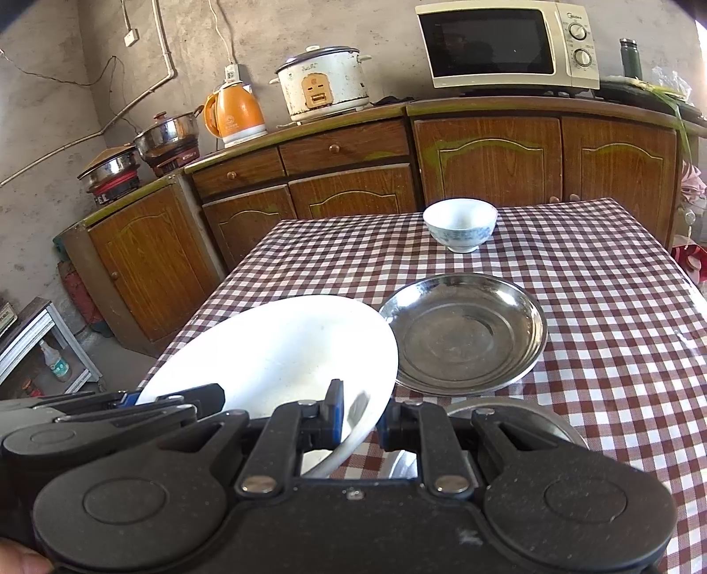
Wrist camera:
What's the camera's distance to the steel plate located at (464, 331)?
388 mm.
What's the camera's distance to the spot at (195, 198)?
1041 mm.
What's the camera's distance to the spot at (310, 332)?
185 mm.
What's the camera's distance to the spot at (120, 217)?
901 mm.
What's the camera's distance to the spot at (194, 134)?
1107 mm.
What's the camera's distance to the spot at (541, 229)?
549 mm.
